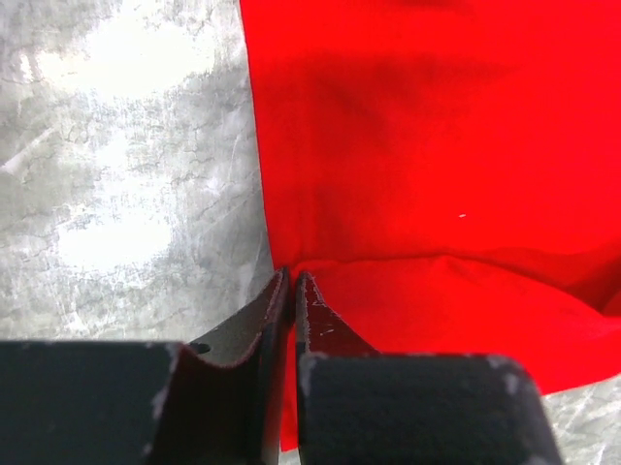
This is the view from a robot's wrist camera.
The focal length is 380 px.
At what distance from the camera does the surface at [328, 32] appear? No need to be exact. Around 5 inches.
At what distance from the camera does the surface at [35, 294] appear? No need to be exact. Around 6 inches.
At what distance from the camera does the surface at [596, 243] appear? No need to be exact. Around 7 inches.
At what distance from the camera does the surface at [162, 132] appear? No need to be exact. Around 5 inches.
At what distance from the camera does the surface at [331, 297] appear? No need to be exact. Around 6 inches.
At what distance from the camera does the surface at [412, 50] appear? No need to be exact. Around 5 inches.
